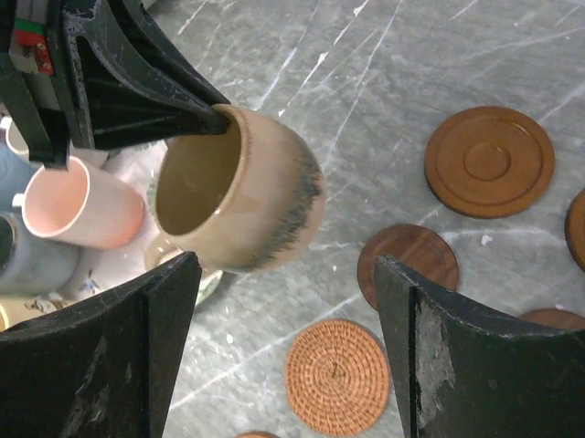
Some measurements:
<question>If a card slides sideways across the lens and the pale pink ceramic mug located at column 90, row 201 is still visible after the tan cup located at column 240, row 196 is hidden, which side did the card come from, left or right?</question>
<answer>right</answer>
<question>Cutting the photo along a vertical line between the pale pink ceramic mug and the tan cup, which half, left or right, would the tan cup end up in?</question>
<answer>right</answer>
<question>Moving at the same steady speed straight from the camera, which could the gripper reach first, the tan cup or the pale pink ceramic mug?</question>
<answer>the tan cup</answer>
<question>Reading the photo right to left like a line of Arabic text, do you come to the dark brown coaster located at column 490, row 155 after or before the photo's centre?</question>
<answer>before</answer>
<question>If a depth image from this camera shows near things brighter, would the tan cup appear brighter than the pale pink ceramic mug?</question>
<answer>yes</answer>
